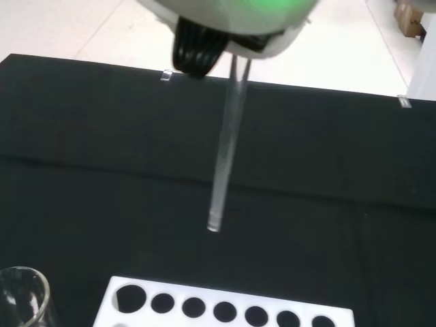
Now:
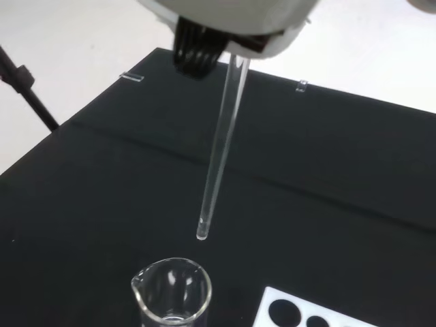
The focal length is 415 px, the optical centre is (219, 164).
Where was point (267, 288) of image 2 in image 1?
[112, 277]
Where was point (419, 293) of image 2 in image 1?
[276, 252]
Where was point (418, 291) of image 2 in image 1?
[275, 251]
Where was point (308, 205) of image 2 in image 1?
[173, 190]
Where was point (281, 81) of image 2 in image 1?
[146, 72]
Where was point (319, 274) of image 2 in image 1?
[183, 254]
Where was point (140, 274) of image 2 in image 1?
out of view
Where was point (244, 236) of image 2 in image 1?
[107, 231]
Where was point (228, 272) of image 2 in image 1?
[90, 271]
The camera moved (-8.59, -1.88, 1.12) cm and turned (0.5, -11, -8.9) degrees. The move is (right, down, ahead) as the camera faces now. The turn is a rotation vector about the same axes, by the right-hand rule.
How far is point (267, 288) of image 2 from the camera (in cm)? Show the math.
Match in image 1: (112, 277)
Lens distortion: small
With the camera's turn undone = (112, 277) rotated by (-0.5, 11, 8.9) degrees = (178, 266)
Parallax in x = 178 - 267 = -89 px
Pixels from centre = 178 - 219 = -41 px
Depth = (focal length * move right - pixels from centre * move ahead) / parallax = (415 * (-8.59) - (-41) * 1.12) / (-89) = (-3564.85 - (-45.92)) / (-89) = -3518.93 / (-89) = 39.5 cm
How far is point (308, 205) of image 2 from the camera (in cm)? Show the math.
Match in image 1: (173, 190)
Lens distortion: small
With the camera's turn undone = (173, 190) rotated by (-0.5, 11, 8.9) degrees = (249, 192)
Parallax in x = 249 - 308 = -59 px
Pixels from centre = 249 - 219 = 30 px
Depth = (focal length * move right - pixels from centre * move ahead) / parallax = (415 * (-8.59) - 30 * 1.12) / (-59) = (-3564.85 - 33.6) / (-59) = -3598.45 / (-59) = 61.0 cm
